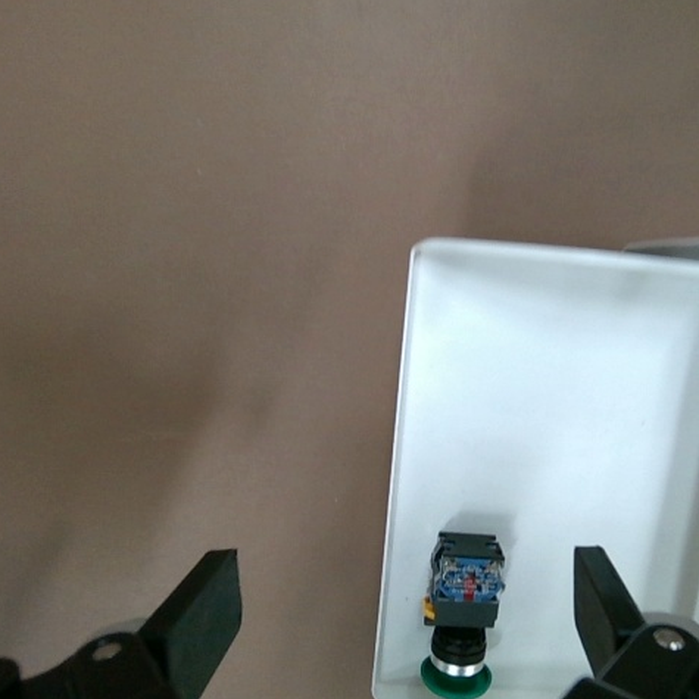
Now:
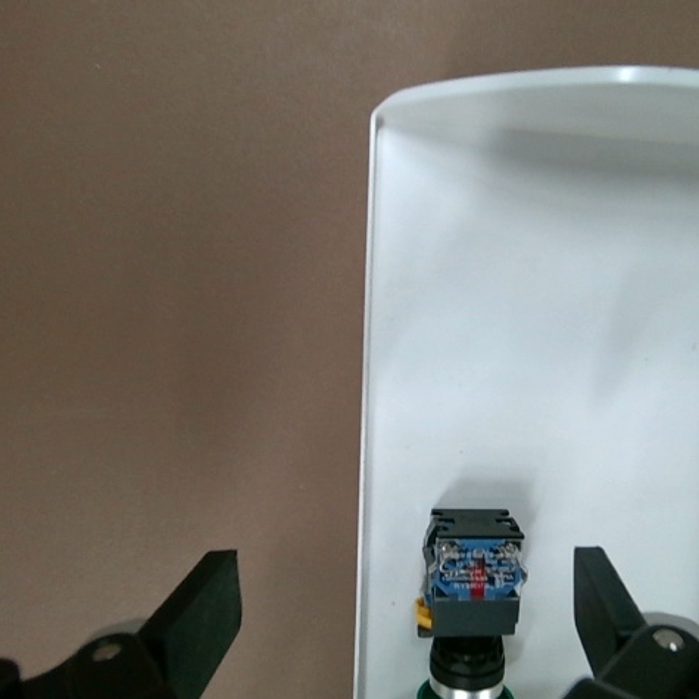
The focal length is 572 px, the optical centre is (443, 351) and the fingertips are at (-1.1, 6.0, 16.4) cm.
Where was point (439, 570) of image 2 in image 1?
[442, 578]
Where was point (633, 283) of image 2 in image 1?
[597, 378]
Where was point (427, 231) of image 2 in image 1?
[449, 331]
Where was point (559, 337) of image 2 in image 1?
[541, 413]
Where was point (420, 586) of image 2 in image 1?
[427, 588]
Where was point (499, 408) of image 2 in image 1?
[493, 462]
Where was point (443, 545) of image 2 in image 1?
[446, 561]
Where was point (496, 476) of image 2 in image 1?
[488, 511]
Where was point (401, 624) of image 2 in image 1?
[411, 615]
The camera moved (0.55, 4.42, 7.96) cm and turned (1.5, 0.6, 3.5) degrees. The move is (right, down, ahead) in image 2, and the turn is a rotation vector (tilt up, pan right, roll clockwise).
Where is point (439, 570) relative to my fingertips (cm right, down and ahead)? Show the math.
Match in image 1: (442, 578)
Lens distortion: small, but the shift is too small to rely on once the turn is undone
Depth by eye: about 20.5 cm
Right of the camera = (x - centre x) * depth / focal length = (439 - 443) * 20.5 / 572 = -0.1 cm
Down from the camera = (y - centre y) * depth / focal length = (570 - 351) * 20.5 / 572 = 7.8 cm
From the fingertips = (right, down, depth) - fingertips = (-0.1, 7.8, 20.5) - (-1.1, 6.0, 16.4) = (1.0, 1.8, 4.1) cm
If I closed now, would that point be between the fingertips? no
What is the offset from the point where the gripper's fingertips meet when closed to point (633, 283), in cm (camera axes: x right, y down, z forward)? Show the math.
Match in image 1: (597, 378)
Lens distortion: small
With the camera's turn undone = (597, 378) rotated by (-1.5, -0.6, -3.5) degrees = (593, 384)
Shift in y = 384 - 283 = 101 px
Pixels from centre = 384 - 351 = 33 px
Depth = (focal length * move down - pixels from centre * move ahead) / shift = (572 * 4.42 - 33 * 7.96) / 101 = (2528.24 - 262.68) / 101 = 2265.56 / 101 = 22.4 cm
Right of the camera = (x - centre x) * depth / focal length = (633 - 443) * 22.4 / 572 = 7.4 cm
Down from the camera = (y - centre y) * depth / focal length = (283 - 351) * 22.4 / 572 = -2.7 cm
From the fingertips = (right, down, depth) - fingertips = (7.4, -2.7, 22.4) - (-1.1, 6.0, 16.4) = (8.5, -8.7, 6.0) cm
If I closed now, would that point be between the fingertips? no
